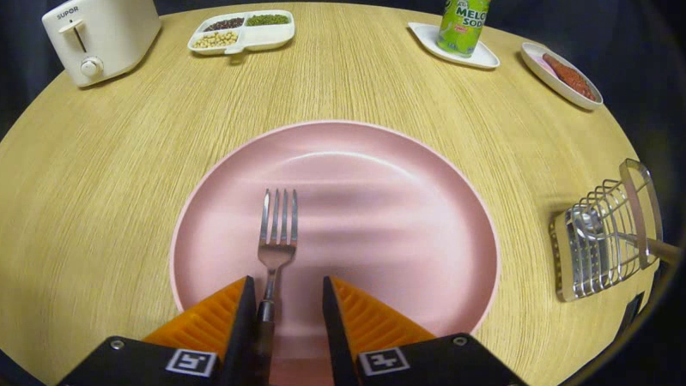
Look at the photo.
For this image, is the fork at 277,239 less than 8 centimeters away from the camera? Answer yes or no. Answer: no
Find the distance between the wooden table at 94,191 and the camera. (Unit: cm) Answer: 17.4 centimeters
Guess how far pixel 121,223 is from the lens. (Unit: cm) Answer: 16.5 centimeters
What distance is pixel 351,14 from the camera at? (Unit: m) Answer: 0.434 meters
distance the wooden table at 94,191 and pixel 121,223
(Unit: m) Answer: 0.055 meters
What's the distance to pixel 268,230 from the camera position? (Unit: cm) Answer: 17.9 centimeters
